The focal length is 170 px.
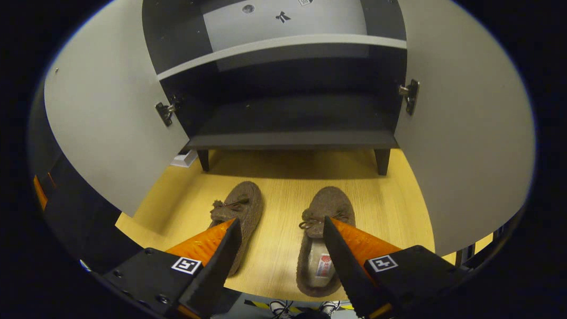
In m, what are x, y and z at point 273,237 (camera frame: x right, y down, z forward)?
(-0.019, 0.169, 0.288)

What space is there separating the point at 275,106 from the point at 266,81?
135 millimetres

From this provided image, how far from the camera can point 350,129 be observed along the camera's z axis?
0.997ft

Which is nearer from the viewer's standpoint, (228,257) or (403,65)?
(228,257)

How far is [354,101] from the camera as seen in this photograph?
1.272 feet

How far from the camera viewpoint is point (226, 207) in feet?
0.87

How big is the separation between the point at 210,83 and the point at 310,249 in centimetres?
52.7

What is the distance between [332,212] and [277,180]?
0.18 meters

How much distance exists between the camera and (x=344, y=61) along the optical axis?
0.39m

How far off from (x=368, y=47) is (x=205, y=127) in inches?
20.69

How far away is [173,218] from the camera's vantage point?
13.11 inches

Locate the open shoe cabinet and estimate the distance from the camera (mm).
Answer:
(291, 139), 311 mm

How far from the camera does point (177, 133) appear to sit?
1.078ft

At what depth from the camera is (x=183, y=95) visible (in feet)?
1.07

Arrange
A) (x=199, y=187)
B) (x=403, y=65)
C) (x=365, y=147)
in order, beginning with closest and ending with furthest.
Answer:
(x=403, y=65), (x=365, y=147), (x=199, y=187)

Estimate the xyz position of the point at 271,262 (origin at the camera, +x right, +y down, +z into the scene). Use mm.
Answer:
(-21, 210, 248)

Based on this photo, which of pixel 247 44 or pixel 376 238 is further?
pixel 247 44

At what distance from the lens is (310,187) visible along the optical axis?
1.200 ft
